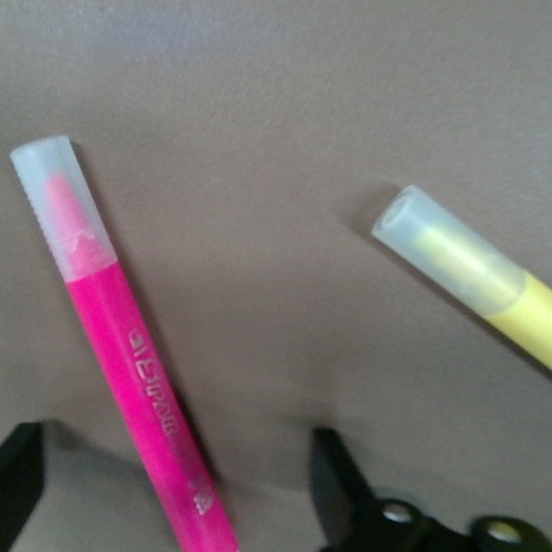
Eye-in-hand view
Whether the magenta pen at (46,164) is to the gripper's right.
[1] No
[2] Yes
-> [1] No
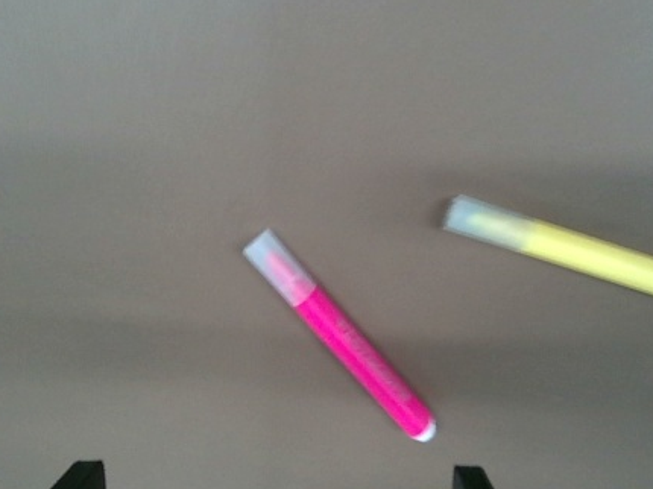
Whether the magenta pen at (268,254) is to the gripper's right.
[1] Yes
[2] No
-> [2] No
